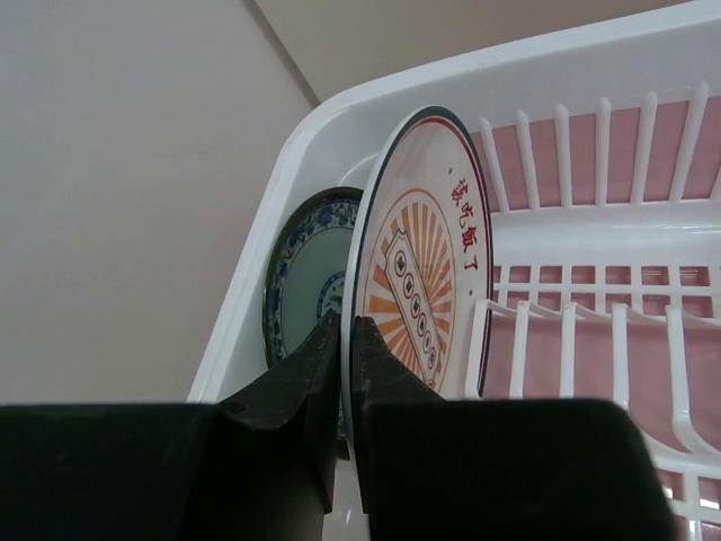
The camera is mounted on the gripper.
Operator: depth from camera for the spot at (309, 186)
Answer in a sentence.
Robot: In this image, the depth of the spot at (309, 186) is roughly 24.5cm.
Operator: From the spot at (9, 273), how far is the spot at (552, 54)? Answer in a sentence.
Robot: The actual distance between the spot at (9, 273) and the spot at (552, 54) is close to 30.2cm.
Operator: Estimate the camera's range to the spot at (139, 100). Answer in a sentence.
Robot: From the viewpoint of this photo, the spot at (139, 100) is 29.2cm away.
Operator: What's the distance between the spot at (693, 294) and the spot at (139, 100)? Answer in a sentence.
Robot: The straight-line distance between the spot at (693, 294) and the spot at (139, 100) is 36.5cm.
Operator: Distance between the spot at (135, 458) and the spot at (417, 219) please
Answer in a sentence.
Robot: The spot at (135, 458) and the spot at (417, 219) are 17.1cm apart.
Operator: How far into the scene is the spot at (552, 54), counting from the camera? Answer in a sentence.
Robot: Seen from the camera, the spot at (552, 54) lies at a depth of 20.3cm.
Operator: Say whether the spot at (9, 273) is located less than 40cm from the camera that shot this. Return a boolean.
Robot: true
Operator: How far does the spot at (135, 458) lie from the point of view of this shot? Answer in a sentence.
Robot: The camera depth at the spot at (135, 458) is 3.1cm.
